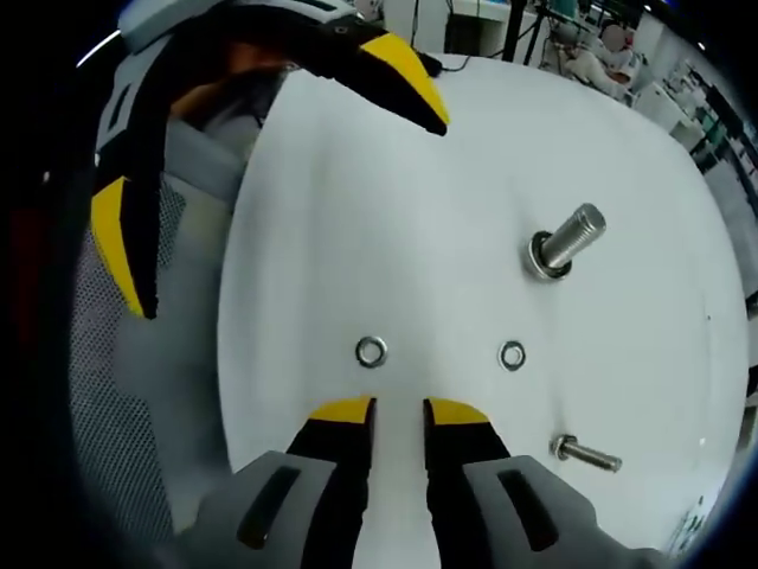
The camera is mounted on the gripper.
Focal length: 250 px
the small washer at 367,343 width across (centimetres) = 2
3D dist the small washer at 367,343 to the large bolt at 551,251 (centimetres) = 13
